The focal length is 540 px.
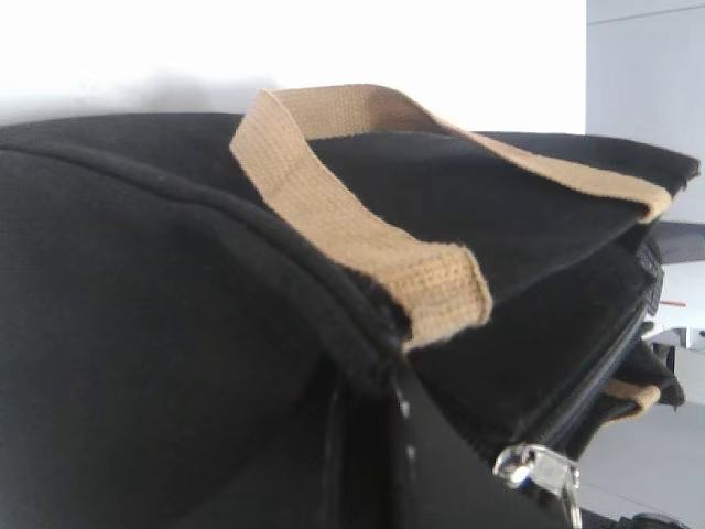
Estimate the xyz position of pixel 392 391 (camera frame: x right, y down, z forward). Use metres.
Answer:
(0.006, 0.023, 0.087)

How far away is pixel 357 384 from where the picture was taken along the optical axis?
8.9 centimetres

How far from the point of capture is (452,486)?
0.231ft

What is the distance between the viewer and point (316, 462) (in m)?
0.08

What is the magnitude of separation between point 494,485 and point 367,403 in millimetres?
24

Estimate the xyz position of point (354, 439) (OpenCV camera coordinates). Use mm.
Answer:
(0, 30, 85)

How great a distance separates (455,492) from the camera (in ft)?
0.23

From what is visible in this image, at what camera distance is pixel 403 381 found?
0.289ft

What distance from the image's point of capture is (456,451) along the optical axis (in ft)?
0.27

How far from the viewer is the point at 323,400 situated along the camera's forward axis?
94 mm

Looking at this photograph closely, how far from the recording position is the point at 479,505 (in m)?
0.07

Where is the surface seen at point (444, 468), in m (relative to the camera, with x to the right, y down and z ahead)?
(0.012, 0.030, 0.075)

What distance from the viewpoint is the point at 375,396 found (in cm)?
8.8
